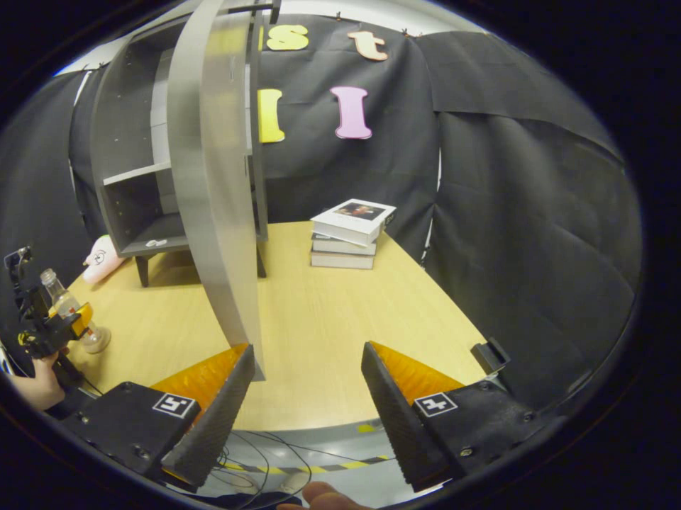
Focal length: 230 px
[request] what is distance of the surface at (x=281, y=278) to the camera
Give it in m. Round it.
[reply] The surface at (x=281, y=278) has a depth from the camera of 0.50 m.
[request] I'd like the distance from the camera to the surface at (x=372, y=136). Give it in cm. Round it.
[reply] The surface at (x=372, y=136) lies at roughly 75 cm from the camera.
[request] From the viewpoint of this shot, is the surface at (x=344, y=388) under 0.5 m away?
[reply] Yes
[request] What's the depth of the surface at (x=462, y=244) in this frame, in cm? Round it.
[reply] The range from the camera to the surface at (x=462, y=244) is 89 cm.
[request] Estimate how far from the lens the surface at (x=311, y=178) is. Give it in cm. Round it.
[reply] From the viewpoint of this photo, the surface at (x=311, y=178) is 75 cm away.
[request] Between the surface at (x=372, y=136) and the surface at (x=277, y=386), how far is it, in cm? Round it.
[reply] Measured in 3D, the distance from the surface at (x=277, y=386) to the surface at (x=372, y=136) is 90 cm.
